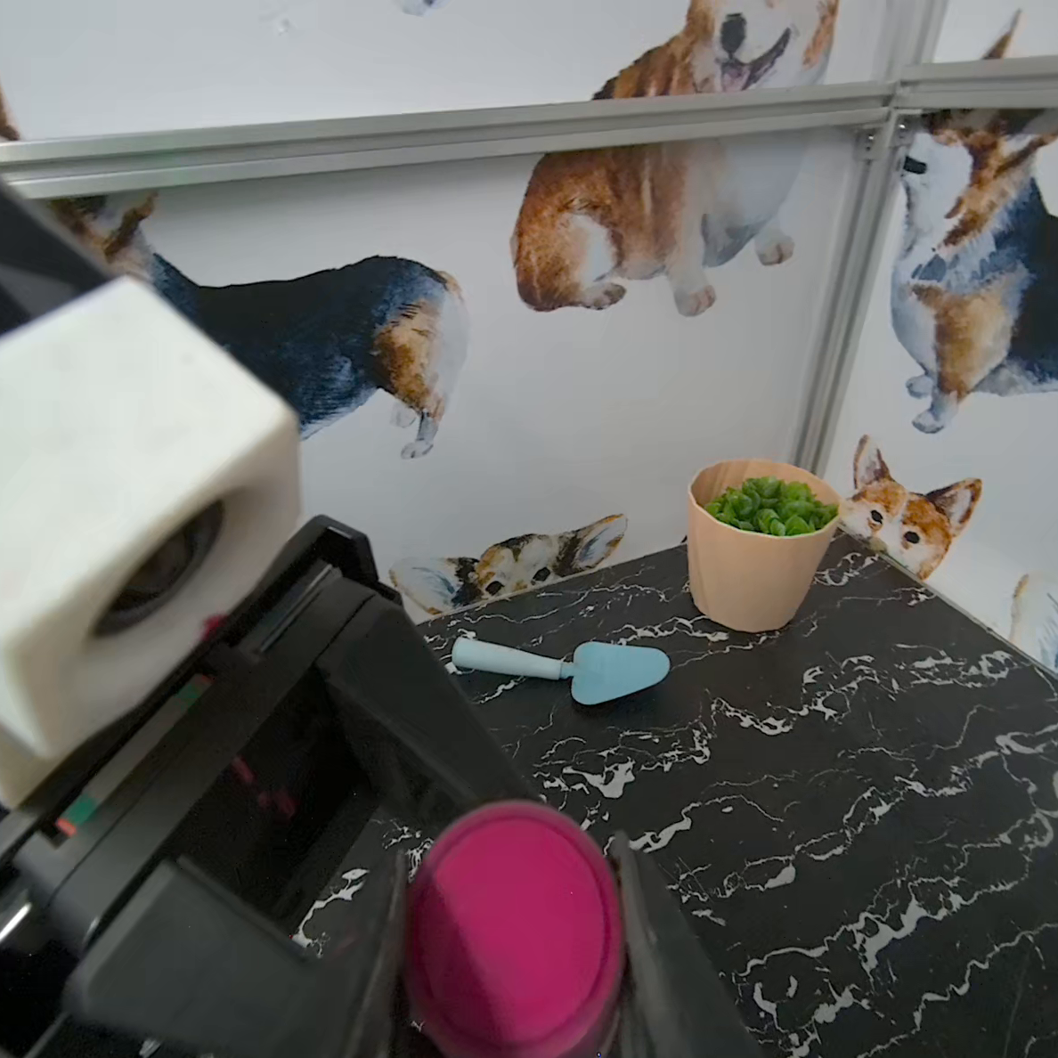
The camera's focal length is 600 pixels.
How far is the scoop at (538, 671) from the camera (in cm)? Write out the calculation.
True size ≈ 18.0 cm
Edges: (466, 669), (665, 675)
Size in pixels = √((665 − 466)² + (675 − 669)²) = 199 px
Distance from the camera = focal length × true size ÷ size in pixels = 600 × 18.0 ÷ 199 = 54.3 cm
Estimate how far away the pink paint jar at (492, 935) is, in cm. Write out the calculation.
True size ≈ 2.7 cm
Edges: (408, 935), (622, 935)
Size in pixels = 622 − 408 = 214 px
Distance from the camera = focal length × true size ÷ size in pixels = 600 × 2.7 ÷ 214 = 7.6 cm
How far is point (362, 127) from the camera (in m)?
0.43
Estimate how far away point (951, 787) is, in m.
0.45
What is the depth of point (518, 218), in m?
0.51
